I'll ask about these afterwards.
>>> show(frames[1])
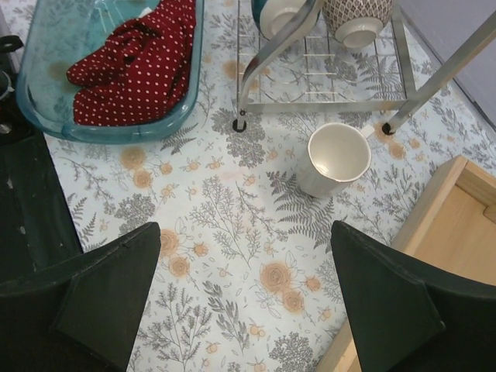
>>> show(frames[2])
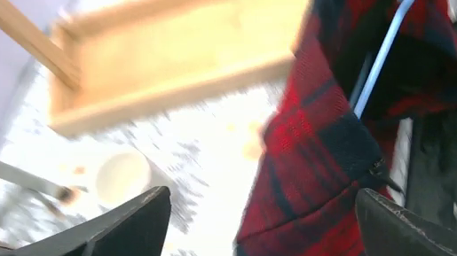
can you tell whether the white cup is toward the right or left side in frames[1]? right
